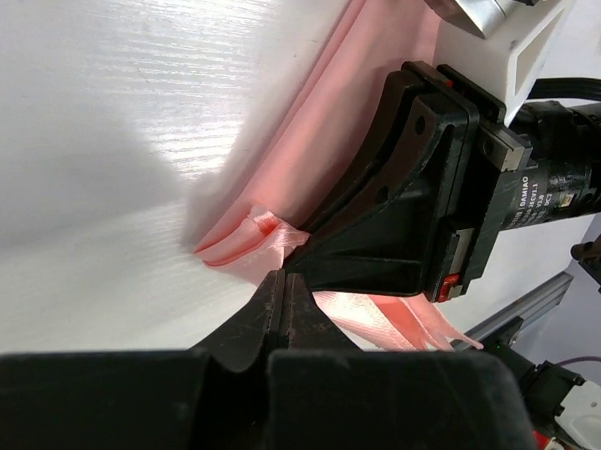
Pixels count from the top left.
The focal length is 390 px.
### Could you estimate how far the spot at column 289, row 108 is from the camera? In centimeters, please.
Roughly 18.3 centimeters.

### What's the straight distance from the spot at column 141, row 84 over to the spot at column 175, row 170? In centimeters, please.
3.6 centimeters

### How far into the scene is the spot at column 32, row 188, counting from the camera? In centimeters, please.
Estimated at 13.3 centimeters.

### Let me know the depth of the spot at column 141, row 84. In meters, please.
It's about 0.140 meters away.

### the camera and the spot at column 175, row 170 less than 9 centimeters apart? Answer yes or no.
No

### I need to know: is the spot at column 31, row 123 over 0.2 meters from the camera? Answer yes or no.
No

